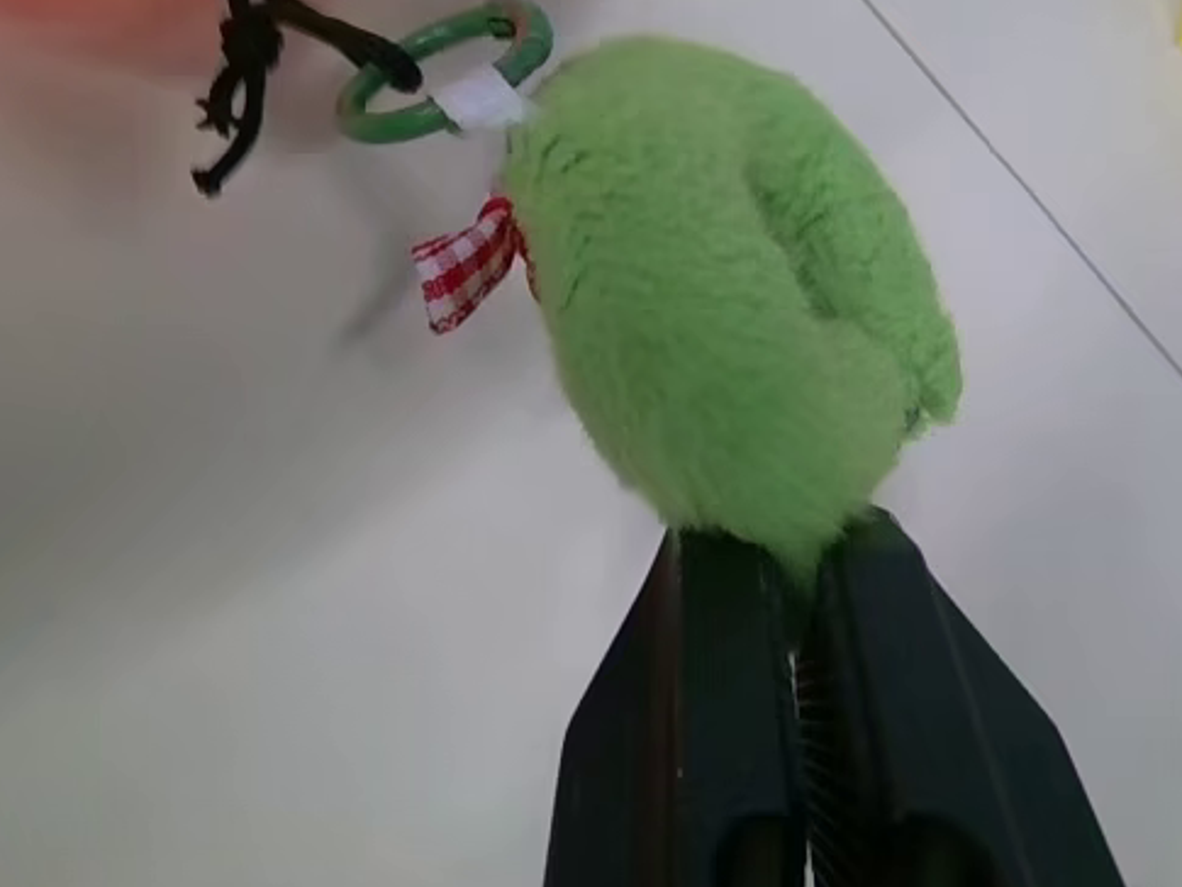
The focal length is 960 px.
Any idea how wide the fluffy green charm is (cm)?
Answer: Around 4.8 cm.
